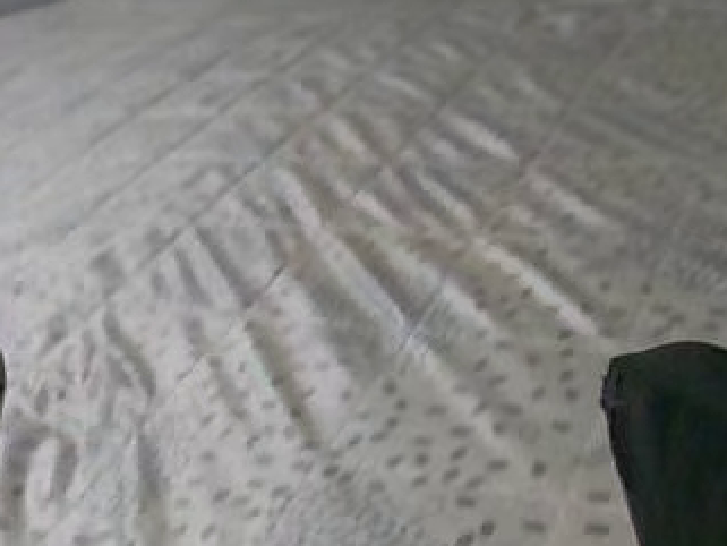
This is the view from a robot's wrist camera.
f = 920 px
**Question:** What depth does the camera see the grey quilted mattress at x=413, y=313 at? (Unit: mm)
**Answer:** 478 millimetres

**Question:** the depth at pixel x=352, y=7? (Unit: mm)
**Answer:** 1042 millimetres

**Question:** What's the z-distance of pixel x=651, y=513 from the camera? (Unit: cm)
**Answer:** 10.0 centimetres

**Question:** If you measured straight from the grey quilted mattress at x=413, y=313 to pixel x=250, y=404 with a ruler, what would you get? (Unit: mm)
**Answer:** 101 millimetres

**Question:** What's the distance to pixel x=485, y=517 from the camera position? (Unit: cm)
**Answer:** 34.9 centimetres

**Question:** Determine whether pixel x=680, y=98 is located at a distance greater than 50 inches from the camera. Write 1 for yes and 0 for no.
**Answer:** 0

